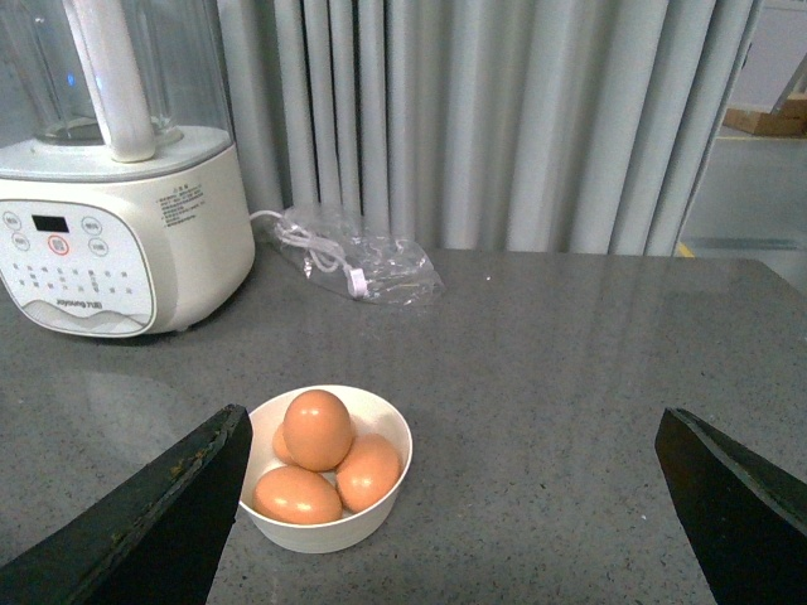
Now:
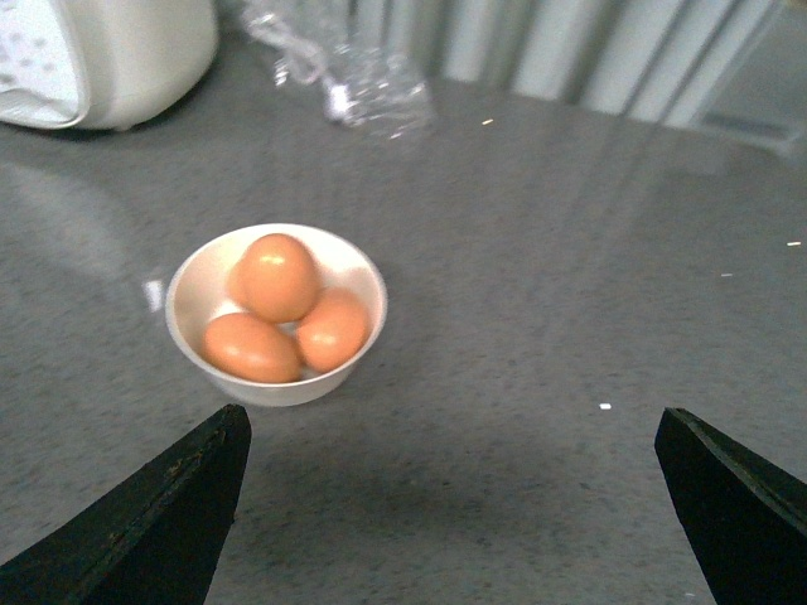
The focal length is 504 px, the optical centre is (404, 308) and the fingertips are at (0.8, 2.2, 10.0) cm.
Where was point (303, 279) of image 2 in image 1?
[338, 428]
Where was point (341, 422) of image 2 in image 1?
[385, 563]
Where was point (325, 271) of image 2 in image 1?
[357, 420]
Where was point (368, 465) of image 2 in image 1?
[417, 602]
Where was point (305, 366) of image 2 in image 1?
[346, 508]
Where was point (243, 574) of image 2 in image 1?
out of view
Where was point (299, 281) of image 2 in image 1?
[334, 430]
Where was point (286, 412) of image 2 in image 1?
[334, 558]
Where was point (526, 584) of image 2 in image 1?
out of view
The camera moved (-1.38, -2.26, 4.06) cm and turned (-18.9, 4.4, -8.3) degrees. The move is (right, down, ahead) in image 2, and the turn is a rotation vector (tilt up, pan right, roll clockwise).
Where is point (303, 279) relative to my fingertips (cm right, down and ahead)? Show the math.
Match in image 1: (338, 428)
Lens distortion: small
Without the rotation = (338, 428) rotated by (18.9, -4.4, 8.3) degrees = (295, 247)
Parallax in y = 247 − 279 = -32 px
Pixels from centre = 247 − 308 = -61 px
Depth = (focal length × move down − pixels from centre × move ahead) / parallax = (504 × (-2.26) − (-61) × 4.06) / (-32) = (-1139.04 − (-247.66)) / (-32) = -891.38 / (-32) = 27.9 cm
Right of the camera = (x − centre x) × depth / focal length = (303 − 404) × 27.9 / 504 = -5.6 cm
Down from the camera = (y − centre y) × depth / focal length = (279 − 308) × 27.9 / 504 = -1.6 cm
Offset = (right, down, depth) − fingertips = (-5.6, -1.6, 27.9) − (0.8, 2.2, 10.0) = (-6.4, -3.8, 17.9) cm
Would the fingertips close on that exact spot? no
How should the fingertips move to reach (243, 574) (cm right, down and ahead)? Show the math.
Match in image 1: out of view, so can't triangulate
Estimated depth ≈ 23.6 cm
Right of the camera ≈ -7.6 cm
Down from the camera ≈ 12.6 cm
Offset = (right, down, depth) − fingertips = (-7.6, 12.6, 23.6) − (0.8, 2.2, 10.0) = (-8.4, 10.4, 13.6) cm
Would the fingertips close on that exact spot? no
